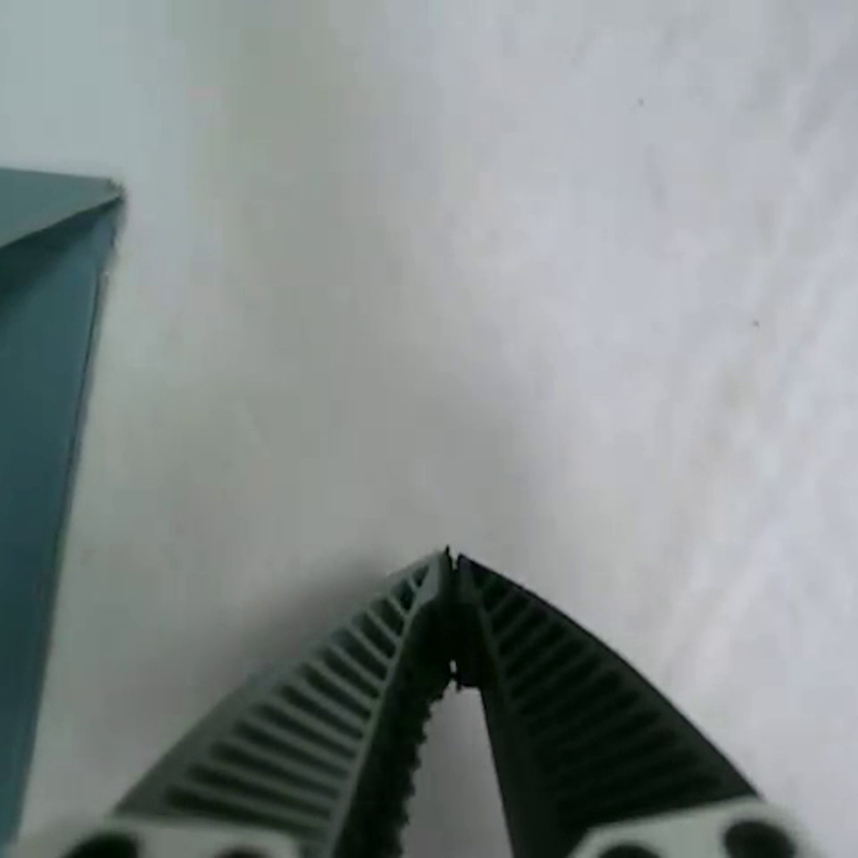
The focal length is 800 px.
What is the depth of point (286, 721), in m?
0.091
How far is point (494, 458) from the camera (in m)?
0.142
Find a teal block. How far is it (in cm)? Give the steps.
Position in the image: (2, 449)
Edge pixels: (25, 170), (25, 785)
Span in the image = 785 - 170 = 615 px
Real span ≈ 12.6 cm
Distance from the camera = focal length · real span / span in the image = 800 · 12.6 / 615 = 16.4 cm
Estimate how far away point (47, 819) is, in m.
0.163
